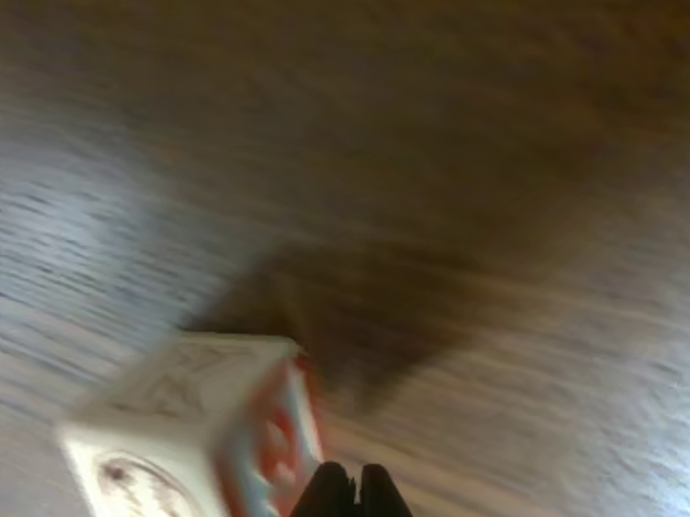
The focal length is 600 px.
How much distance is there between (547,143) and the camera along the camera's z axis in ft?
0.25

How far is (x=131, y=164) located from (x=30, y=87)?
0.02 metres

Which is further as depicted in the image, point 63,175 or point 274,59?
point 63,175

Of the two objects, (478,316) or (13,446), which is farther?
(13,446)

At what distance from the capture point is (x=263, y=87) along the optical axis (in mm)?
89

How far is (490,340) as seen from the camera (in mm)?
90

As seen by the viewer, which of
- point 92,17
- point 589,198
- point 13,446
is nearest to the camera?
point 589,198

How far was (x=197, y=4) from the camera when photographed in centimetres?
8.8

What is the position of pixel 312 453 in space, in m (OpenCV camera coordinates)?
(-0.006, 0.035, 0.107)

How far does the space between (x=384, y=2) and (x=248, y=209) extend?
0.128 feet

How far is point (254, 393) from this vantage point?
9.2 centimetres

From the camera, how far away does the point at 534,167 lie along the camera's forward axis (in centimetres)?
7.7

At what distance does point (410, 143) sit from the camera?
0.08 m

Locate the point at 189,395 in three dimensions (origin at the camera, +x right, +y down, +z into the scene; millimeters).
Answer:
(-24, 22, 94)

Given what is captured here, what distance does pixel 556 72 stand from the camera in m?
0.07

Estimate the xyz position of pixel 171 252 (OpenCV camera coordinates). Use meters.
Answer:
(-0.032, -0.001, 0.110)

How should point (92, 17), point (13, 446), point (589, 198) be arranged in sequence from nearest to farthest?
1. point (589, 198)
2. point (92, 17)
3. point (13, 446)

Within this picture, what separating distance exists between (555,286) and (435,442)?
0.121 ft

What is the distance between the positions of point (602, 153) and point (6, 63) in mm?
101

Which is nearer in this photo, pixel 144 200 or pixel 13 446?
pixel 144 200

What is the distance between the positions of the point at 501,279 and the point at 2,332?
0.397 ft

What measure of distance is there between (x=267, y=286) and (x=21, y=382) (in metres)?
0.09

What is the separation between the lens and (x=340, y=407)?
10.8 cm
